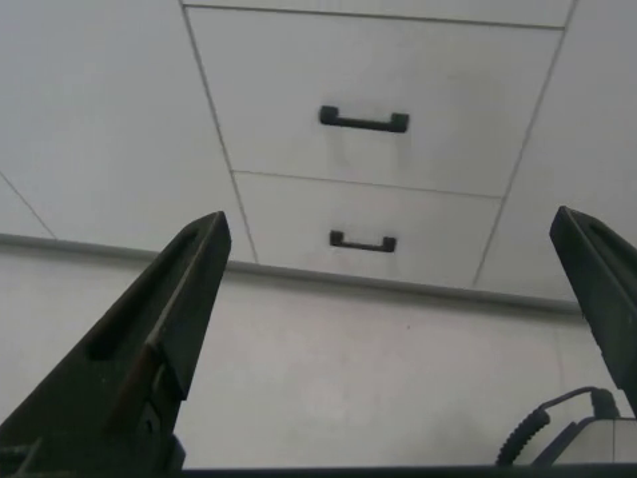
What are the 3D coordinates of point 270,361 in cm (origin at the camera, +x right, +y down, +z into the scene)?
(-8.2, 20.9, 74.1)

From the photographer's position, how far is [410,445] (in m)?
0.65

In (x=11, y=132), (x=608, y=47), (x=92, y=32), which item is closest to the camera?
(x=608, y=47)

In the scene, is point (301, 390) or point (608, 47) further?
point (301, 390)

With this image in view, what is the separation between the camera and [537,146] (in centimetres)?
48.0

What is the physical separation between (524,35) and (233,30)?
0.945ft

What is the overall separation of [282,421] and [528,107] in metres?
0.57

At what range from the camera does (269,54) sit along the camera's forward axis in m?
0.46

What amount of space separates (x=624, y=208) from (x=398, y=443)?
468 millimetres

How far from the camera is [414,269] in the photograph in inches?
27.22

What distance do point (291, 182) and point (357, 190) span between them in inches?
3.53

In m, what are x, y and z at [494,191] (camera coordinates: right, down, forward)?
(0.228, -0.062, 0.541)

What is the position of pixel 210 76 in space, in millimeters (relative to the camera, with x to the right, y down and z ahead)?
(-121, -181, 494)

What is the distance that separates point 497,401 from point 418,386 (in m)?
0.13

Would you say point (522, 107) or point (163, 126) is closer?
point (522, 107)

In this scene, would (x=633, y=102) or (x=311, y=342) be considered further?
(x=311, y=342)

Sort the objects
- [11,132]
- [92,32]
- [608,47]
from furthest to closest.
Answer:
[11,132] > [92,32] > [608,47]

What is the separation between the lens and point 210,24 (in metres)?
0.45

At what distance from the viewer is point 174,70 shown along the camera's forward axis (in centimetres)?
49.7

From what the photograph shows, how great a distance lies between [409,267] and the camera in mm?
691

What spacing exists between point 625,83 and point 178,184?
1.865 feet

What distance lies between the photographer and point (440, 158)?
51.7 centimetres

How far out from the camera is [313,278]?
2.731 feet
